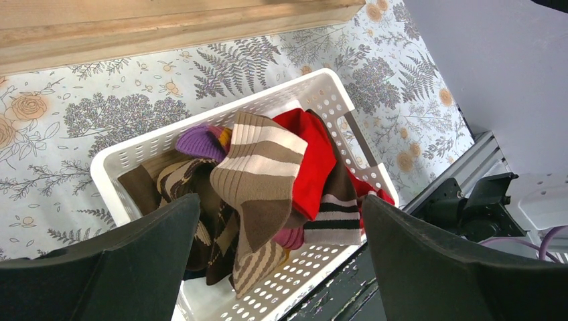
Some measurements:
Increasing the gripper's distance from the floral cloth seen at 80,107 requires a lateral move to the right.
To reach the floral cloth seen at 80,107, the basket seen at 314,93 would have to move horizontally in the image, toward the left.
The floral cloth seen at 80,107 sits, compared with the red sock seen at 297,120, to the left in the photo.
